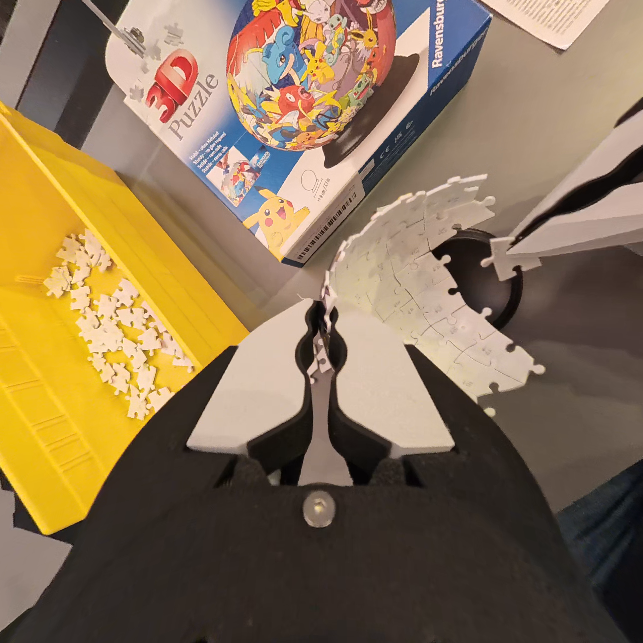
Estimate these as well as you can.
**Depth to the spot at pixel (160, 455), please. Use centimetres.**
Maybe 6 centimetres.

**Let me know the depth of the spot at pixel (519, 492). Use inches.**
It's about 2 inches away.

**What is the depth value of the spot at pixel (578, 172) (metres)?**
That's 0.13 metres.

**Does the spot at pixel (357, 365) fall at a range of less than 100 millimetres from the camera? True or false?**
True

